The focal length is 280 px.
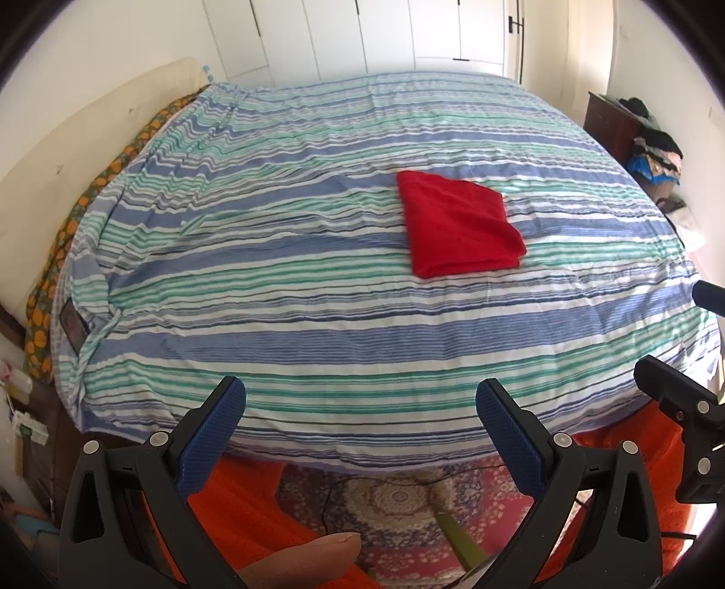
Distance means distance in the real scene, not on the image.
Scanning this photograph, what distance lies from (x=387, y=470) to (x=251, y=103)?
1.46 meters

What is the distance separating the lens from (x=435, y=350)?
345mm

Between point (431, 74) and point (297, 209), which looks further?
point (431, 74)

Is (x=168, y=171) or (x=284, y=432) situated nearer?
(x=284, y=432)

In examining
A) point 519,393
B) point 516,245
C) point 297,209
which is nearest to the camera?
point 519,393

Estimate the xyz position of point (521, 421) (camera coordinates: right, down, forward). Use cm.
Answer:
(5.4, 4.0, 7.5)

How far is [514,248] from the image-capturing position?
376 millimetres

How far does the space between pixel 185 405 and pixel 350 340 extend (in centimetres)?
26.6

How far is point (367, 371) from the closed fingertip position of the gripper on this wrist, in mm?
221

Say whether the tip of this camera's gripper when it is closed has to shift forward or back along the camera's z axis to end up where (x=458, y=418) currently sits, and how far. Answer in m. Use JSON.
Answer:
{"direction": "forward", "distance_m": 0.166}

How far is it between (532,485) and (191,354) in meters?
0.46

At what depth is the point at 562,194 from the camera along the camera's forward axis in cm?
47.6

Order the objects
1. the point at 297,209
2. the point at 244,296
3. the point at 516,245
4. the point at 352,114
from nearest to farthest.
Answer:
1. the point at 516,245
2. the point at 244,296
3. the point at 297,209
4. the point at 352,114

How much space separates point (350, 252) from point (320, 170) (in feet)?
0.98

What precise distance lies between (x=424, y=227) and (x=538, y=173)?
0.40 m

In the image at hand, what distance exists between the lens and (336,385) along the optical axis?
337mm

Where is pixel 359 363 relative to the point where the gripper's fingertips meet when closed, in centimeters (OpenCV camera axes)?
(0.1, 4.7, 22.0)

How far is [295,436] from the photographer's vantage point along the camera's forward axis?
0.31m

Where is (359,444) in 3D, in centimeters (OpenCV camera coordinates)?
(0.0, 17.3, 30.3)

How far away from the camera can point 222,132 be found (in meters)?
0.85

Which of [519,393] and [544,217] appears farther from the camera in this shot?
[544,217]

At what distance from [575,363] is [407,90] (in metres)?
1.21

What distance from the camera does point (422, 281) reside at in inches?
16.10

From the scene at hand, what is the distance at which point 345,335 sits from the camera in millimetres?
378

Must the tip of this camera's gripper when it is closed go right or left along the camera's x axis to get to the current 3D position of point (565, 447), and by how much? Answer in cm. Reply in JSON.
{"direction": "right", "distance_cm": 6.1}

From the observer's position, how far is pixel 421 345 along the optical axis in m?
0.35

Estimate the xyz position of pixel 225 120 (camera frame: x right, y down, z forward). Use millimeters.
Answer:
(-554, -742, 887)
